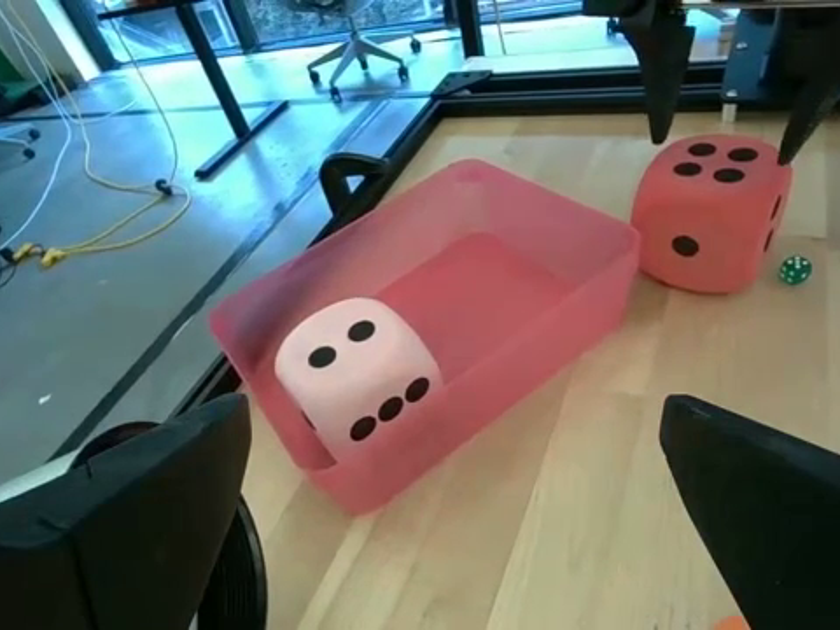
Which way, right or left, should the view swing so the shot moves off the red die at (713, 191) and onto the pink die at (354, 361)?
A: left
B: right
A
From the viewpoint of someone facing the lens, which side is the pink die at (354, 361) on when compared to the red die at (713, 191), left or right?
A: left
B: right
B
